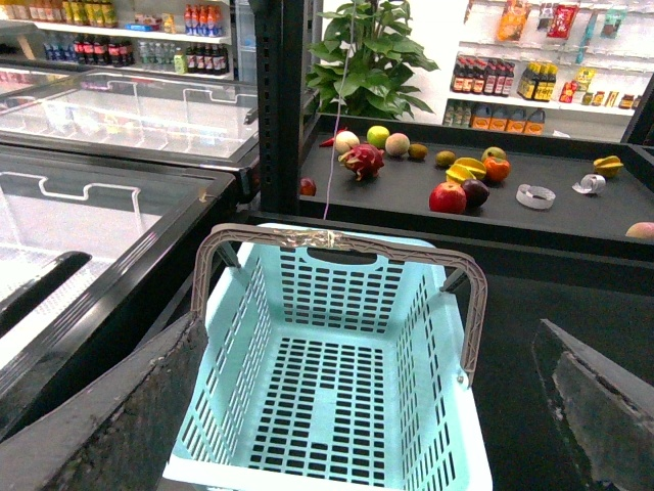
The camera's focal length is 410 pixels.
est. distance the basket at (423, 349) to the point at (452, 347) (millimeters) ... 98
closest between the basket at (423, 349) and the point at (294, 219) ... basket at (423, 349)
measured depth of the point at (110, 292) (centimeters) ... 54
